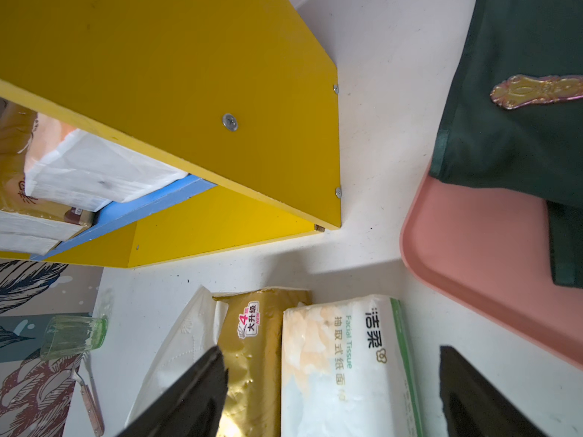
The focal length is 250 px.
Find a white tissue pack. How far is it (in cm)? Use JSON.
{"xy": [348, 398], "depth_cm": 15.5}
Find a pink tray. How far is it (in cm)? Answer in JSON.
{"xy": [475, 234], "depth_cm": 18.6}
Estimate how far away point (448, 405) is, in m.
0.085
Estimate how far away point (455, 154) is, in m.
0.187
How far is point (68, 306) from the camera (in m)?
0.587
